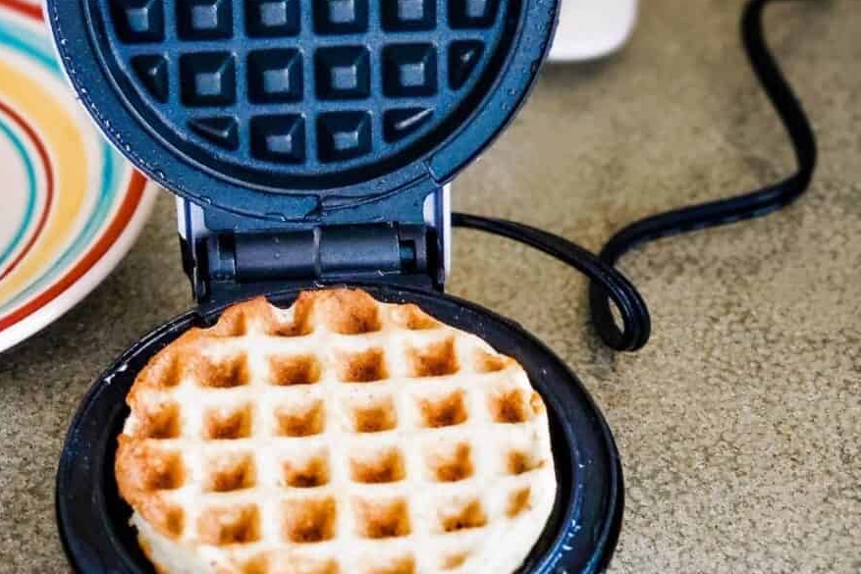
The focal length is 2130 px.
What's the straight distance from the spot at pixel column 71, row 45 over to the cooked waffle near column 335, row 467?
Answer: The distance is about 123 mm.
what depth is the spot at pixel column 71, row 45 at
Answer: About 524 mm.
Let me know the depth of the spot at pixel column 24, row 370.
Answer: Looks like 597 mm.
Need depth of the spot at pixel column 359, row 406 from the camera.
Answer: Approximately 518 mm.
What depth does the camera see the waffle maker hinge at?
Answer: 549 mm, roughly.
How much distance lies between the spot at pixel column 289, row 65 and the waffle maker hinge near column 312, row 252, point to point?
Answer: It's about 49 mm.
